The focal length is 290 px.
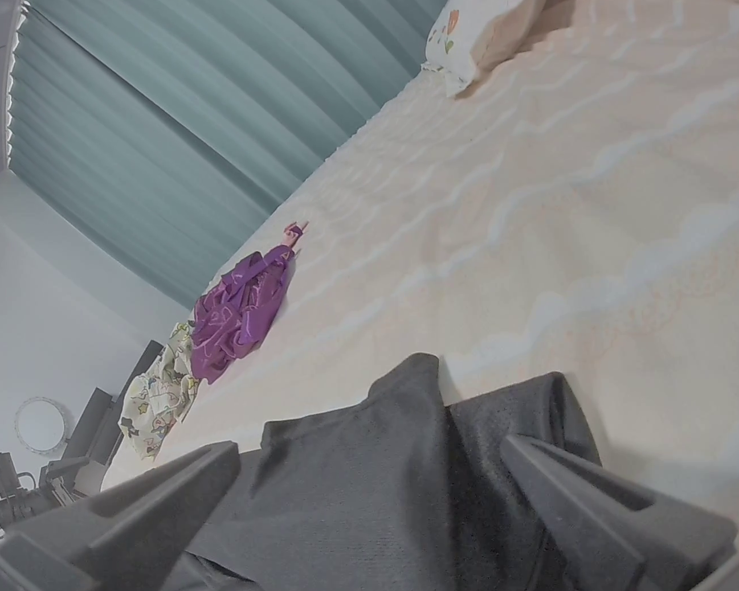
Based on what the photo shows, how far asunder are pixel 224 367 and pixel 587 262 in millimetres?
466

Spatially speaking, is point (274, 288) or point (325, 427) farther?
point (274, 288)

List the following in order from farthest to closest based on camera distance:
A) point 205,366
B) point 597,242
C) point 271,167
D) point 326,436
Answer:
1. point 271,167
2. point 205,366
3. point 326,436
4. point 597,242

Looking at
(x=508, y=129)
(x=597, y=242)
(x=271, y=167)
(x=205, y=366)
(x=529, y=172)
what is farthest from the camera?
(x=271, y=167)

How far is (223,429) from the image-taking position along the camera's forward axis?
11.86 inches

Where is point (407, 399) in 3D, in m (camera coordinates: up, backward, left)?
(-0.049, -0.135, -0.018)

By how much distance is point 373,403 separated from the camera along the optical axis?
0.150m

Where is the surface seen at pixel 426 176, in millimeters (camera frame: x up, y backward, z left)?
(127, -302, -62)

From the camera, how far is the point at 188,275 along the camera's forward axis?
2.276 metres

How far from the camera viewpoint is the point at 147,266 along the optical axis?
221.8cm

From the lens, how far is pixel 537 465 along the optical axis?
7.0cm

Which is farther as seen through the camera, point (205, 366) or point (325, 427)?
point (205, 366)

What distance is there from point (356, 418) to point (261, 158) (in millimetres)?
1756

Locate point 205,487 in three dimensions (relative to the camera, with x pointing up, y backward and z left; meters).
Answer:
(-0.055, -0.068, 0.046)

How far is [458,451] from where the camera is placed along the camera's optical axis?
103mm

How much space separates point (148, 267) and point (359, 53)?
7.766 ft

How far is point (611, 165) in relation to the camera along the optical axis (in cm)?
13.1

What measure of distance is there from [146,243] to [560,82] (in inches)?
106.63

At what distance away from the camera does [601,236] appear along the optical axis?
116 mm

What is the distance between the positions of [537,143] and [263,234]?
1108 millimetres

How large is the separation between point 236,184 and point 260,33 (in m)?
0.879

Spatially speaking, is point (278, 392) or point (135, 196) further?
point (135, 196)

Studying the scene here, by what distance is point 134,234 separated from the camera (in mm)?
1955
